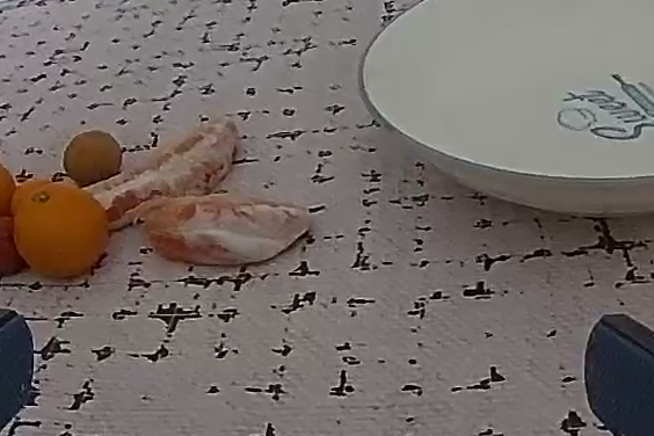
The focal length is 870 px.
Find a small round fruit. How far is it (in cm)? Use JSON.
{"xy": [63, 227], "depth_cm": 32.5}
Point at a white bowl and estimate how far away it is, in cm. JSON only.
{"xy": [572, 86], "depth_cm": 38.2}
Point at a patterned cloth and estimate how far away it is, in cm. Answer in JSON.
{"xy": [379, 390], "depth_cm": 25.3}
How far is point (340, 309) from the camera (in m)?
0.290
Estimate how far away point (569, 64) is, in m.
0.397
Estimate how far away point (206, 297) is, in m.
0.310
